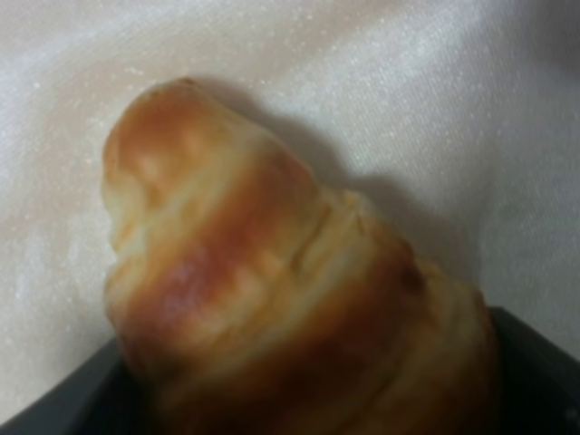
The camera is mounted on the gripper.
<question>Is the croissant @ <272, 272> more remote from the camera than the point at <82, 160>?</question>
<answer>no</answer>
<question>Is the point at <431, 129> more remote from the camera than the point at <400, 288>?</question>
<answer>yes</answer>
<question>What's the 3D distance the point at <82, 160> to the croissant @ <272, 272>? Use millimeters. No need to be exact.</question>
<answer>49 millimeters</answer>
<question>Report the depth value at the point at <43, 93>. Use millimeters. No need to be exact.</question>
<answer>107 millimeters</answer>
<question>From the point at <43, 93>, how far is the point at <200, 213>? Use millimeters. No need to be exact.</question>
<answer>42 millimeters</answer>
<question>Checking: how far is the point at <200, 213> from my camera right now? Use millimeters. No need to be exact.</question>
<answer>92 millimeters</answer>
<question>Tell me the distance from the viewpoint to the point at <367, 335>. Use millimeters. No need to be exact.</question>
<answer>87 millimeters</answer>
